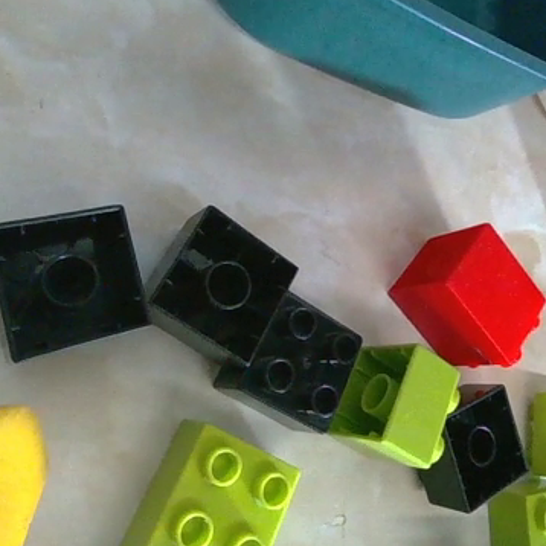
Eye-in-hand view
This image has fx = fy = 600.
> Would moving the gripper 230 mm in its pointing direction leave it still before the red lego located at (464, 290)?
no
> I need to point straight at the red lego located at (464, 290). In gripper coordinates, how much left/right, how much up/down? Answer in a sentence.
The gripper should go 40 mm to the right and 34 mm down.
